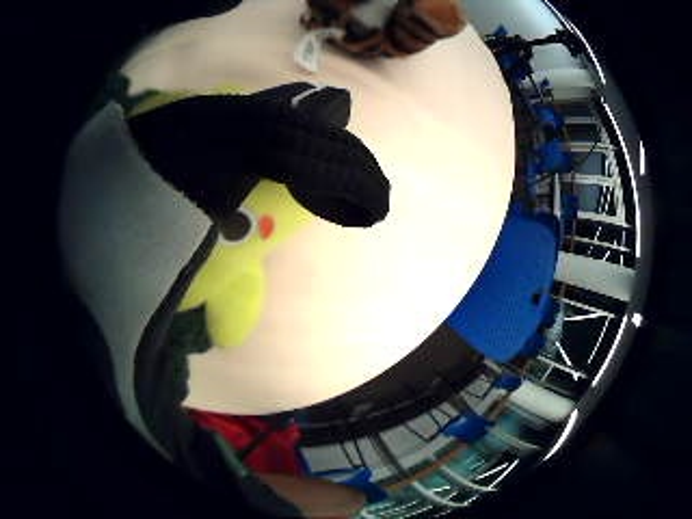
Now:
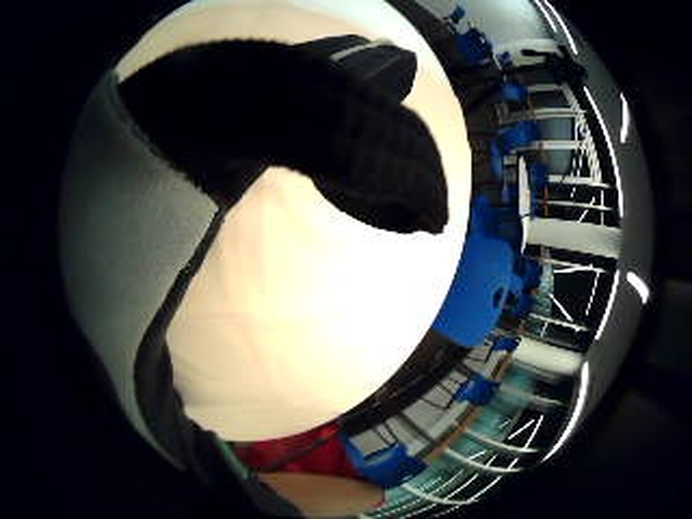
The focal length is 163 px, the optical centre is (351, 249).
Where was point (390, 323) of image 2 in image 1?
[421, 185]
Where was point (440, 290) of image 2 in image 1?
[490, 210]
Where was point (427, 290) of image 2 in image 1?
[476, 186]
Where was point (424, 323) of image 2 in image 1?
[470, 254]
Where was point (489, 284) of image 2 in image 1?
[530, 271]
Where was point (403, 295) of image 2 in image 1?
[443, 150]
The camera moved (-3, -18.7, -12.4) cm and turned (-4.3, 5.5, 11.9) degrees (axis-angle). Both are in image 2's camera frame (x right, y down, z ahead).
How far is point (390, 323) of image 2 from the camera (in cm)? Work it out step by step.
In image 1: (421, 185)
Lens distortion: too large to triangulate
Depth by eye ≈ 24.2 cm
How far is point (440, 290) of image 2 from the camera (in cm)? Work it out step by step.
In image 1: (490, 210)
Lens distortion: too large to triangulate
Depth by eye ≈ 30.6 cm
